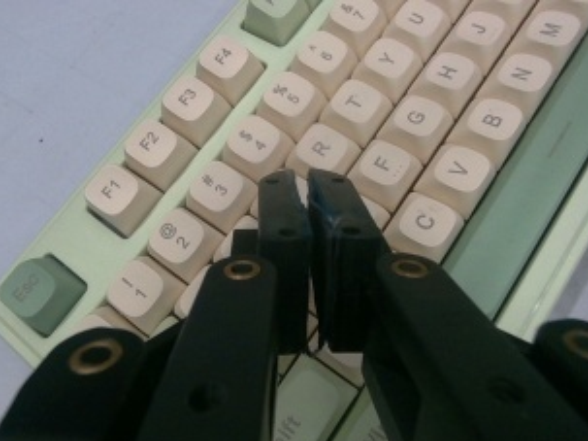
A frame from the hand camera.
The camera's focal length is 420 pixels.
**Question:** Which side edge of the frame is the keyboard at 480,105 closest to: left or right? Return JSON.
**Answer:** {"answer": "right"}

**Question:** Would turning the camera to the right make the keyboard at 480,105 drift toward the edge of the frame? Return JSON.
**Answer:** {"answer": "no"}

